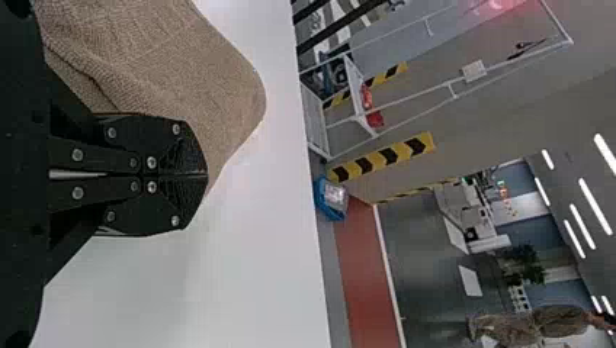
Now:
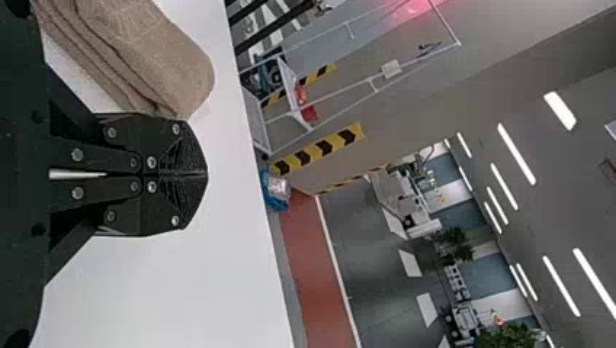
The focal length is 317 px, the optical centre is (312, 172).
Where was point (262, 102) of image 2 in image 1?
[324, 102]
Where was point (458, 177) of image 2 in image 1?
[534, 189]
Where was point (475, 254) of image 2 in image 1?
[548, 277]
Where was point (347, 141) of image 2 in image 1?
[415, 151]
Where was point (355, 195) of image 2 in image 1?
[416, 205]
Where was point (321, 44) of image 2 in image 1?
[393, 41]
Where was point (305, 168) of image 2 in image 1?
[366, 177]
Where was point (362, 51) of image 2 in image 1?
[440, 50]
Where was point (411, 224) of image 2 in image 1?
[474, 237]
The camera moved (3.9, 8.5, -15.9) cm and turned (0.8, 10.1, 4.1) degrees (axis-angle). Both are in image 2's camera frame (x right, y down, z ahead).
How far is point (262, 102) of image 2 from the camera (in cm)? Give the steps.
Match in image 1: (324, 102)
Lens distortion: small
Corrected for the turn = (324, 102) rotated by (-0.8, -10.1, -4.1) degrees = (263, 107)
Shift in y = 107 − 102 = 5 px, too small to triangulate
Depth ≈ 274.3 cm
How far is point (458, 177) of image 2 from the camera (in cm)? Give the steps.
Match in image 1: (534, 189)
Lens distortion: small
Corrected for the turn = (534, 189) rotated by (-0.8, -10.1, -4.1) degrees = (460, 179)
Shift in x = 460 − 458 = 2 px, too small to triangulate
Depth ≈ 1317.5 cm
